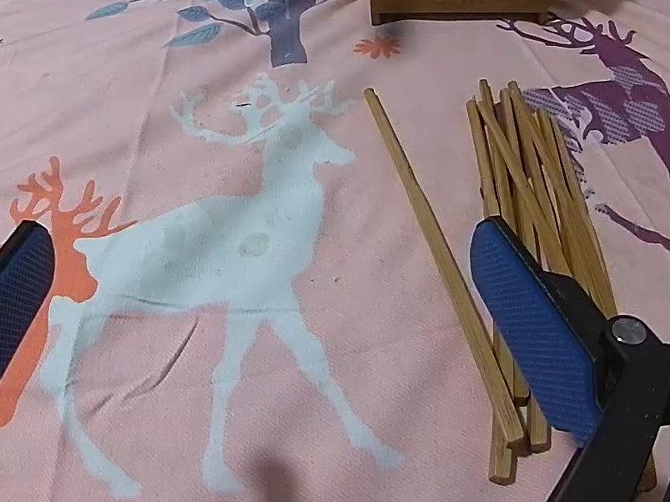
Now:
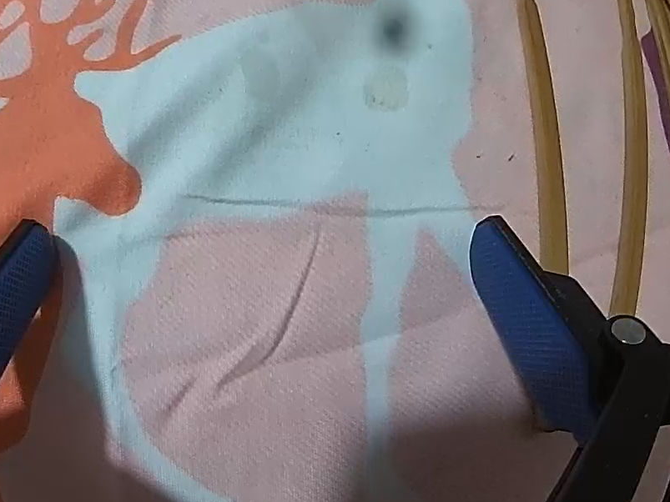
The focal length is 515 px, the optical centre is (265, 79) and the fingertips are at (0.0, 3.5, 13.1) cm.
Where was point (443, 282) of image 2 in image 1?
[273, 352]
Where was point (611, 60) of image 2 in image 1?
[444, 208]
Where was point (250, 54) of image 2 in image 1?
[170, 226]
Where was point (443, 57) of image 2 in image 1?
[298, 224]
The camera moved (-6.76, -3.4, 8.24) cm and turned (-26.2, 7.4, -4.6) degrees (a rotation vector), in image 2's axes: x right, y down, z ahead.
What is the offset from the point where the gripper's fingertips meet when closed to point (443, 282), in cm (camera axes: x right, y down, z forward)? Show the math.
Match in image 1: (273, 352)
Lens distortion: too large to triangulate
Depth ~ 10.9 cm
Right of the camera ~ 4.2 cm
Down from the camera ~ 4.8 cm
From the fingertips = (right, down, depth) - fingertips = (4.2, 4.8, 10.9) - (0.0, 3.5, 13.1) = (4.2, 1.3, -2.2) cm
If I closed now, would that point be between the fingertips? maybe
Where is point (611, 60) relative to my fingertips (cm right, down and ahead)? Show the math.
Match in image 1: (444, 208)
Lens distortion: too large to triangulate
Depth ~ 14.7 cm
Right of the camera ~ 11.8 cm
Down from the camera ~ -0.7 cm
From the fingertips = (right, down, depth) - fingertips = (11.8, -0.7, 14.7) - (0.0, 3.5, 13.1) = (11.8, -4.2, 1.6) cm
If I closed now, would that point be between the fingertips? no
